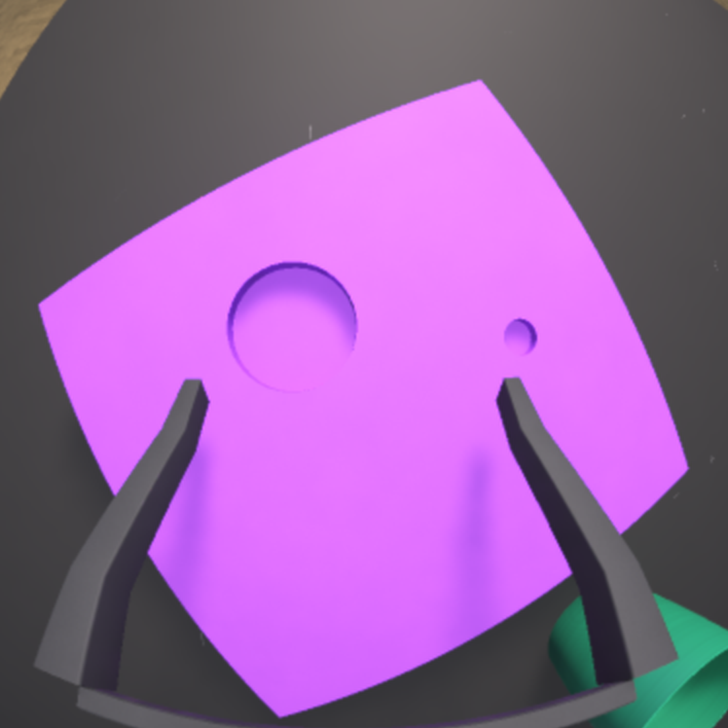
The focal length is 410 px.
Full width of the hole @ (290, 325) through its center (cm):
4.6
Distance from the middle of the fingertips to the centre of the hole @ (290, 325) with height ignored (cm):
3.0
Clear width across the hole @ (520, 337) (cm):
1.4
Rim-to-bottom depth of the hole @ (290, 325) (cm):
0.9
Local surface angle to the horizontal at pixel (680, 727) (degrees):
89
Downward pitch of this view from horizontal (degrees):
86
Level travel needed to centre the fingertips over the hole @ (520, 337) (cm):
6.5
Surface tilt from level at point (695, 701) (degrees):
89
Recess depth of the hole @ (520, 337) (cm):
0.5
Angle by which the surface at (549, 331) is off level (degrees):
0
